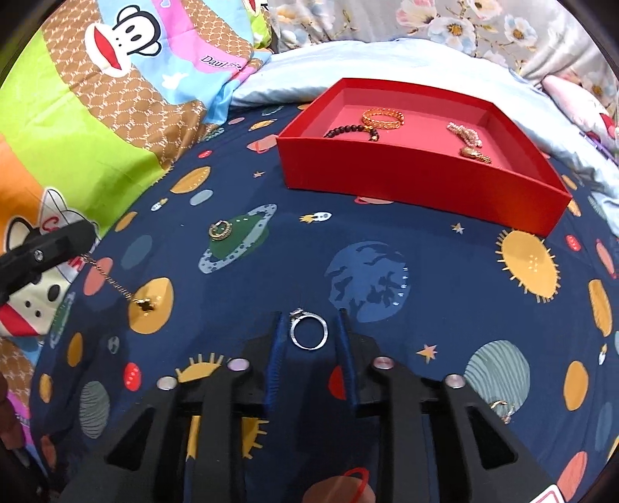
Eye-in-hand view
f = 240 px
**Question:** Quick one: depth of pixel x=426, y=380 in centimeters?
**Answer:** 7.0 cm.

**Question:** Quick one: depth of pixel x=260, y=303 in centimeters?
**Answer:** 13.8 cm.

**Question:** Quick one: depth of pixel x=317, y=367 in centimeters?
**Answer:** 11.2 cm.

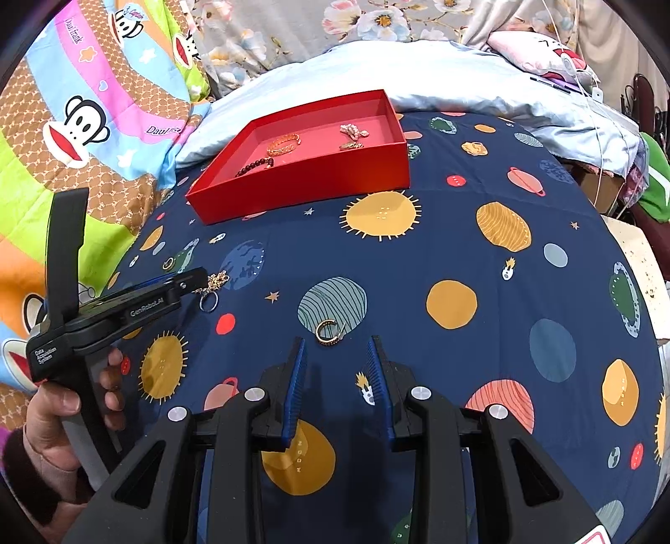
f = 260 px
**Question:** Quick one: depth of pixel x=264, y=329 in centimeters?
**Answer:** 17.9 cm.

**Question:** Quick one: depth of pixel x=457, y=307 in centimeters?
**Answer:** 15.2 cm.

**Question:** Quick one: depth of pixel x=189, y=437 in centimeters?
**Answer:** 5.8 cm.

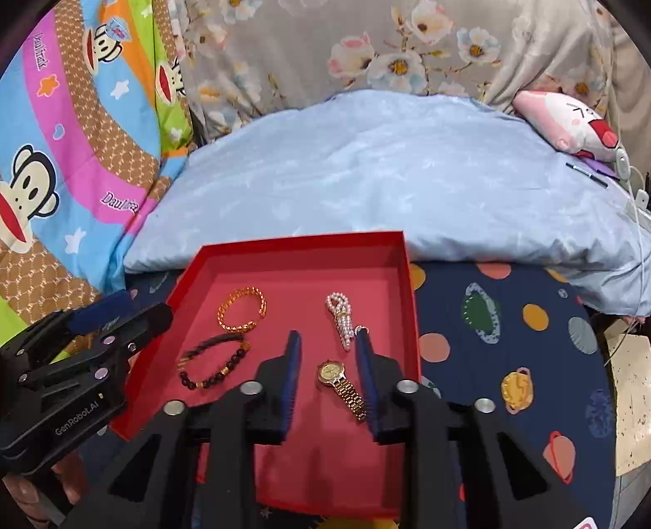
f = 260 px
**Question:** Quick one: depth of pixel x=395, y=159 in centimeters?
**Answer:** 42.6 cm.

**Question:** Quick one: depth of pixel x=358, y=286 in centimeters?
**Answer:** 26.5 cm.

**Question:** Quick one: depth of pixel x=330, y=357 in centimeters?
**Answer:** 21.2 cm.

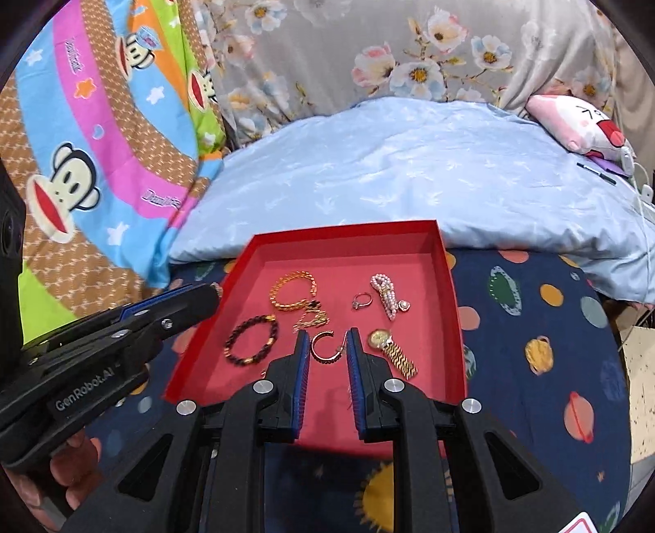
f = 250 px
**Question:** Quick one: depth of pixel x=153, y=385 in centimeters?
**Answer:** 23.9 cm.

**Question:** Quick one: depth of pixel x=470, y=446 in centimeters?
**Answer:** 4.9 cm.

**Question:** Quick one: depth of pixel x=443, y=174 in centimeters?
**Answer:** 38.7 cm.

